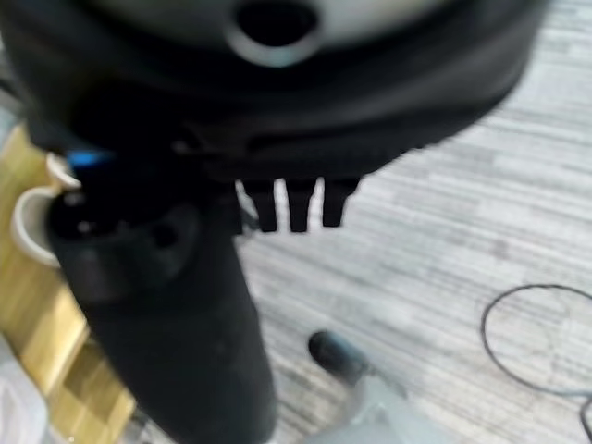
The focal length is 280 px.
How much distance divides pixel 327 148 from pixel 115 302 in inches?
2.52

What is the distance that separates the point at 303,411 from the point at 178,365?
53.7cm

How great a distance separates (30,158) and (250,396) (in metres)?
0.554

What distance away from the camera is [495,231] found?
0.544m

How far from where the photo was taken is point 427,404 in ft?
1.578

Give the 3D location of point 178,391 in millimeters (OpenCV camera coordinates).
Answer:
(-37, 50, 87)

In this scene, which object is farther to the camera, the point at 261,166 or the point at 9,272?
the point at 9,272

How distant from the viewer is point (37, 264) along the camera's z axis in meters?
0.403

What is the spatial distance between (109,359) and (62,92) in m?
0.074

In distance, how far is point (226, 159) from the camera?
2.67 inches

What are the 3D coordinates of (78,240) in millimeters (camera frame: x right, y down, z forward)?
(-50, 2, 63)

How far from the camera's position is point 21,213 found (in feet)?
1.227

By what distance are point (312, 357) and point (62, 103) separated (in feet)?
1.890

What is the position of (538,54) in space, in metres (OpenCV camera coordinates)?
(0.530, -0.388, 0.600)

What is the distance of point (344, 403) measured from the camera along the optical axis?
51.2 cm

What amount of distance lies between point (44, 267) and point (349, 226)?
0.530 m

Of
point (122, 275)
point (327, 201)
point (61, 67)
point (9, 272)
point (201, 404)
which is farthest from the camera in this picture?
point (9, 272)

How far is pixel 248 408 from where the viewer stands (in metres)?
0.105

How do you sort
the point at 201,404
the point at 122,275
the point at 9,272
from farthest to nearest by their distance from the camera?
1. the point at 9,272
2. the point at 201,404
3. the point at 122,275

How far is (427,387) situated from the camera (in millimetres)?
489

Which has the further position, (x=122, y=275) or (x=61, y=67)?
(x=122, y=275)

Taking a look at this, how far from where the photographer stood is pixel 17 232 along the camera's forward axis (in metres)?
0.375
